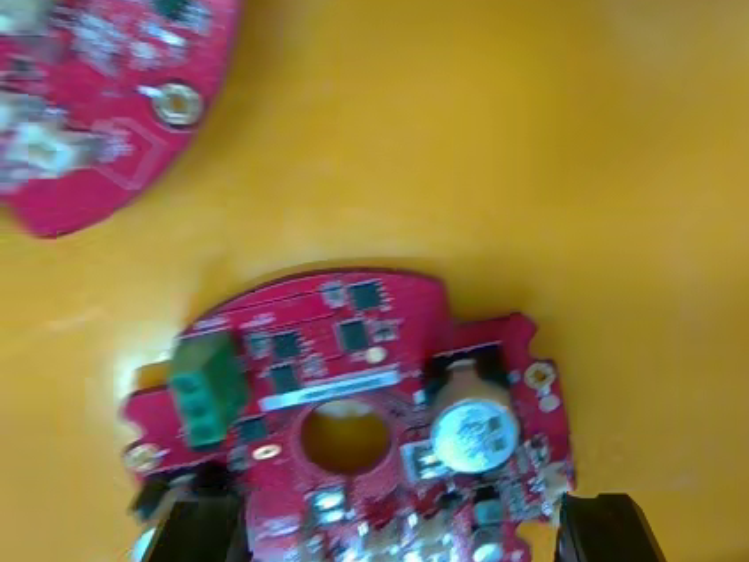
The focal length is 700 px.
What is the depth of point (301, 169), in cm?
12.6
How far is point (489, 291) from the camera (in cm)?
13.9
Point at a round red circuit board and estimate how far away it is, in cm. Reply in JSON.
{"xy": [356, 437], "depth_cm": 15.3}
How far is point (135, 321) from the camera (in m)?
0.138
